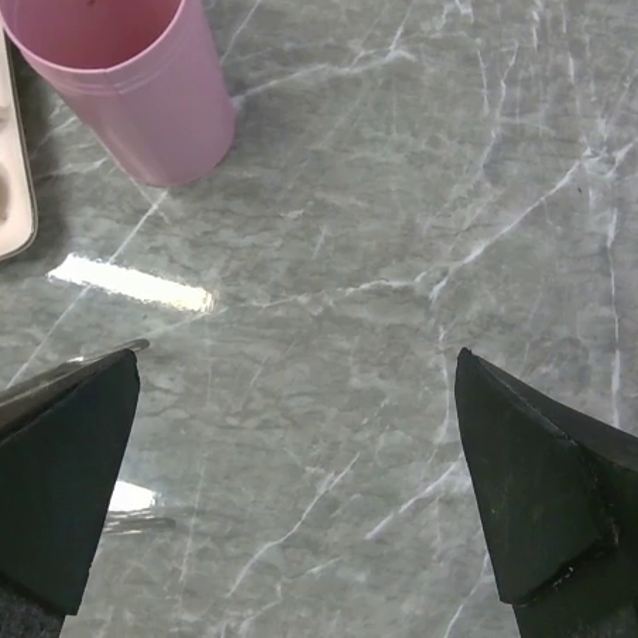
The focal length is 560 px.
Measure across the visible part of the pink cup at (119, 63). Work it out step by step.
True span ~ 9.4 cm
Opposite edges: (51, 83), (210, 38)
Span in pixels = sqrt((210 - 51)**2 + (83 - 38)**2) = 165 px
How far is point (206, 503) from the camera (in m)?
0.390
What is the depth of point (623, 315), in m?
0.413
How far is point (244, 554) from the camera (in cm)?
38.5
